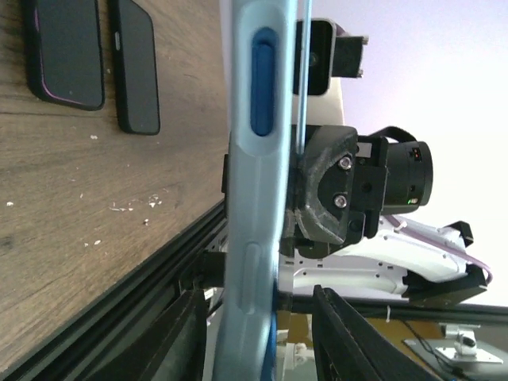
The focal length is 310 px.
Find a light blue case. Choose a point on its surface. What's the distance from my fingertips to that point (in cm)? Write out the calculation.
Where the fingertips would meet: at (259, 306), depth ≈ 9.5 cm
Light blue case: at (263, 23), depth ≈ 6.5 cm
Ahead = object depth - fingertip depth = 6.5 - 9.5 = -3.0 cm
Right of the fingertips ≈ 0.1 cm
Down from the fingertips ≈ -7.1 cm
Straight-line distance = √(ahead² + right² + down²) = √((-3.0)² + 0.1² + (-7.1)²) = 7.7 cm
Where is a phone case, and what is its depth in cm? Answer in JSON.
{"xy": [85, 95], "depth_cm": 28.0}
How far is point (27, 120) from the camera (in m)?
0.236
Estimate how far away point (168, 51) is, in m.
0.464
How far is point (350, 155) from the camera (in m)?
0.166
